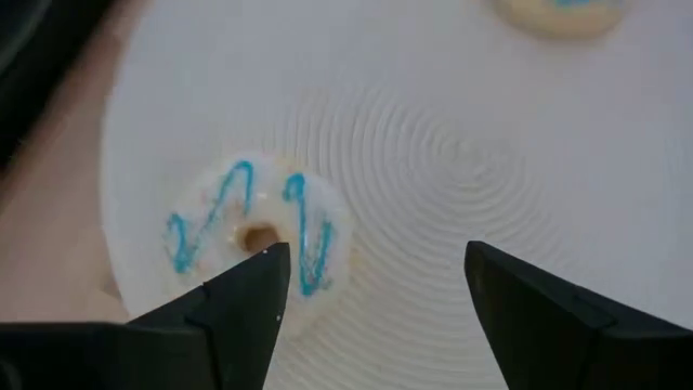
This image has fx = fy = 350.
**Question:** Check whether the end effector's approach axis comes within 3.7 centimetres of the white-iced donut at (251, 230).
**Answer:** No.

